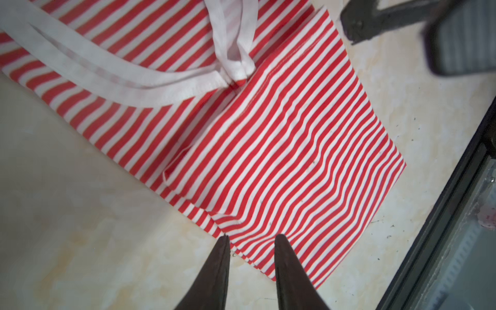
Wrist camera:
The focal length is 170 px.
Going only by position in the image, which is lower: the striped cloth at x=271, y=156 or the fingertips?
the fingertips
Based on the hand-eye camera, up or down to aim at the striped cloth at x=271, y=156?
up
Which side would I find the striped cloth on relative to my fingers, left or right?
right
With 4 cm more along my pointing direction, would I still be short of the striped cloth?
yes
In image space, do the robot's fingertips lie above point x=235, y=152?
no
